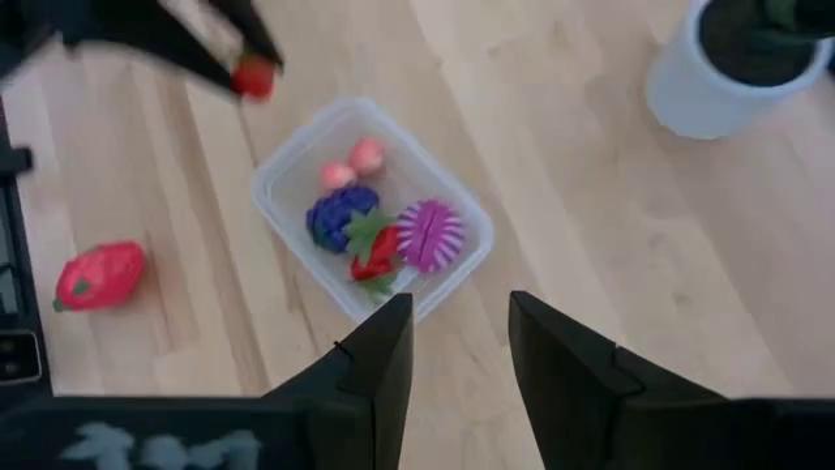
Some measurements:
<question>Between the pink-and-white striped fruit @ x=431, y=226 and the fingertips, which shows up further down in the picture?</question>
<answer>The fingertips are further down in the picture.</answer>
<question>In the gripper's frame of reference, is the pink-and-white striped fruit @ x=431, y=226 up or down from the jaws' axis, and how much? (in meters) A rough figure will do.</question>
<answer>Move 0.05 m down.</answer>
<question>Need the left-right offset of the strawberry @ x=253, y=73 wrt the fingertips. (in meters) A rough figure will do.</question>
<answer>Roughly 0.10 m left.</answer>
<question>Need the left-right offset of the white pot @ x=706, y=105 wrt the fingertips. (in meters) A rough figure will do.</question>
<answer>Roughly 0.20 m right.</answer>
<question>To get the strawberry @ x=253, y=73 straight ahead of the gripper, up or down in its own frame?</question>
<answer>Shift up.</answer>
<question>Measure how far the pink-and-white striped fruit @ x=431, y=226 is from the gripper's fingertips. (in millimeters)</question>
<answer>roughly 205 mm</answer>
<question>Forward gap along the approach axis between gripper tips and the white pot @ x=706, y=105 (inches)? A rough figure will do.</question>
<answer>Roughly 9 in ahead of the tips.</answer>
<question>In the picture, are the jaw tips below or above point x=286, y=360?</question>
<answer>The jaw tips appear above point x=286, y=360 in the picture.</answer>
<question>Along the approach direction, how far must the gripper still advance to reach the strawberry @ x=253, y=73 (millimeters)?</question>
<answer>145 mm or so.</answer>
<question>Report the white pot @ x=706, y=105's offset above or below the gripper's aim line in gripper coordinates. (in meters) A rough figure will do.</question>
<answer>The gripper should go 0.04 m up.</answer>
